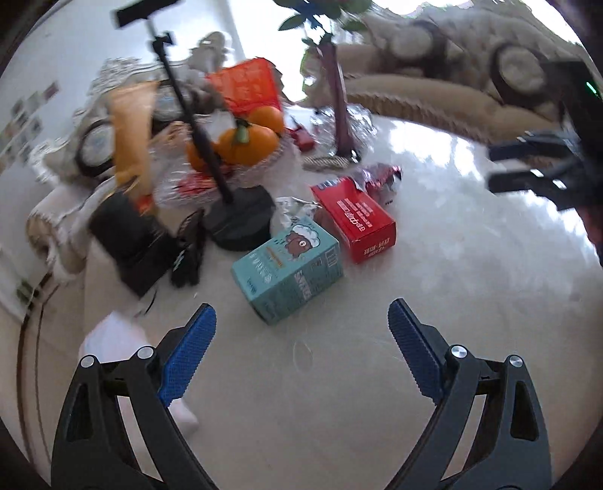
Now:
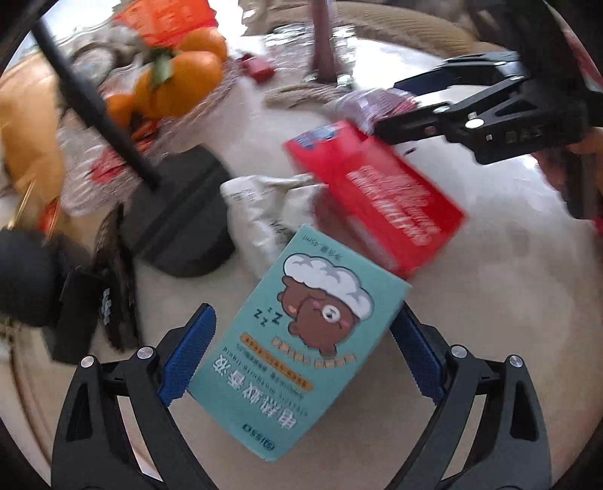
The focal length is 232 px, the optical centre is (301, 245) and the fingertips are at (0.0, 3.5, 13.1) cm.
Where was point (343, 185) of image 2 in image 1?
[334, 206]
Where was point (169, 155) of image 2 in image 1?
[239, 188]
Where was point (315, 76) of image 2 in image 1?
[336, 150]
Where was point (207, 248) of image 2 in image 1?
[254, 232]
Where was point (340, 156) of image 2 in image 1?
[337, 194]
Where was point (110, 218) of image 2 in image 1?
[194, 216]
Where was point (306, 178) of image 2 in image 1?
[316, 203]
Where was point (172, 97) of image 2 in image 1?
[246, 153]
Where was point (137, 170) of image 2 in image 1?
[221, 190]
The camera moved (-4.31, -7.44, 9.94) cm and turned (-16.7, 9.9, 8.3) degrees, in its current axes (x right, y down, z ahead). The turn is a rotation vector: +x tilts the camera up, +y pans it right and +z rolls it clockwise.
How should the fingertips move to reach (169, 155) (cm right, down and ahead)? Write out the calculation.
Same point in image 1: (239, 188)
Lens distortion: too large to triangulate
Depth by eye ≈ 16.8 cm
Right of the camera ≈ -11.5 cm
Down from the camera ≈ -7.8 cm
From the fingertips = (right, down, depth) - fingertips = (-11.5, -7.8, 16.8) - (0.0, 3.5, 13.1) = (-11.5, -11.3, 3.7) cm
If I closed now, would that point be between the fingertips? no
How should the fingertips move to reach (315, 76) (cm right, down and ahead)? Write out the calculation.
Same point in image 1: (336, 150)
Lens distortion: significant, but it mostly cancels in the depth
With the camera's turn undone = (336, 150) rotated by (16.7, -9.9, -8.3) degrees = (276, 56)
Parallax in x = 276 - 315 = -39 px
Pixels from centre = 276 - 301 = -25 px
Depth = (focal length * move right - pixels from centre * move ahead) / parallax = (232 * (-4.31) - (-25) * 9.94) / (-39) = (-999.92 - (-248.5)) / (-39) = -751.42 / (-39) = 19.3 cm
Right of the camera ≈ 1.5 cm
Down from the camera ≈ -17.4 cm
From the fingertips = (right, down, depth) - fingertips = (1.5, -17.4, 19.3) - (0.0, 3.5, 13.1) = (1.5, -20.9, 6.2) cm
If I closed now, would that point be between the fingertips? no
